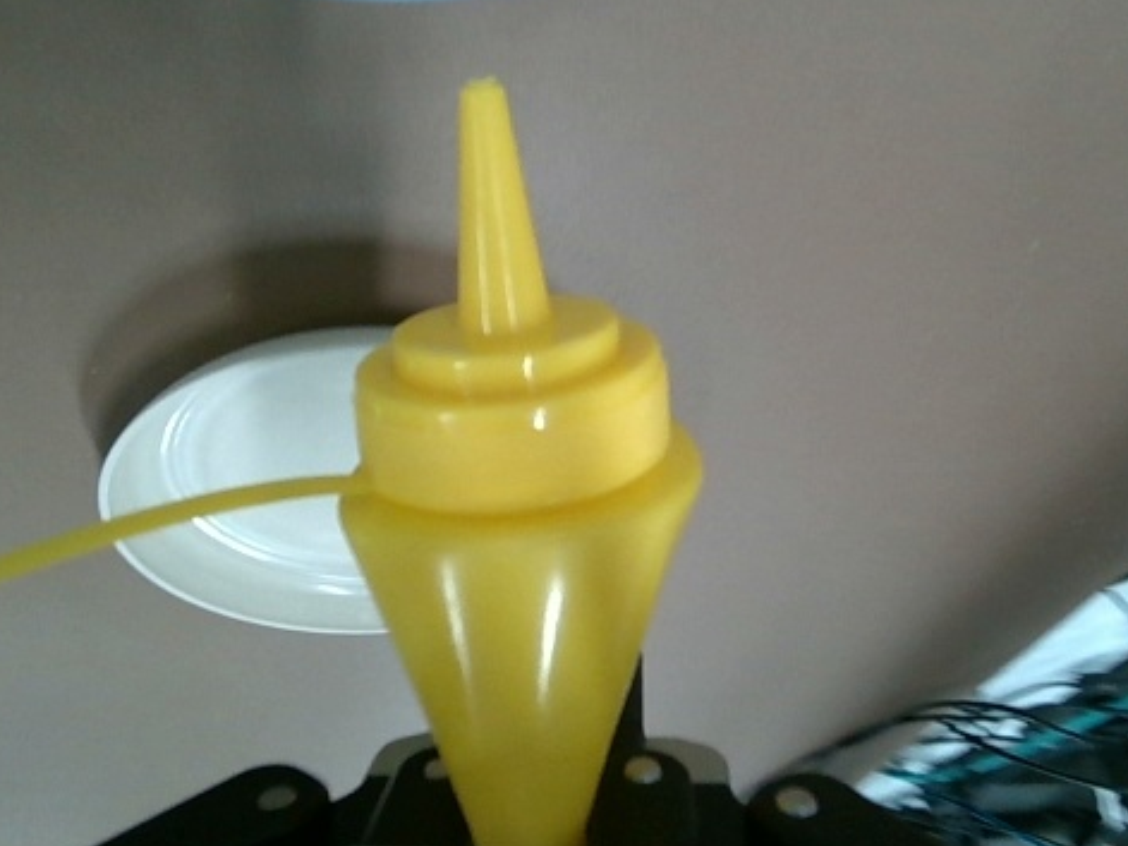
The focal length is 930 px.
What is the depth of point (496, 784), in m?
0.106
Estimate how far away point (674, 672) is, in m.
0.583
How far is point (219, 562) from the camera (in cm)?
38.9
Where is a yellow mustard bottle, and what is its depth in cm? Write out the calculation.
Pixel: (516, 518)
Endpoints: (363, 473), (668, 556)
Span in pixels = sqrt((668 - 363)**2 + (556 - 473)**2) = 316 px
Actual span ~ 3.7 cm
Depth = focal length * actual span / span in pixels = 930 * 3.7 / 316 = 10.9 cm
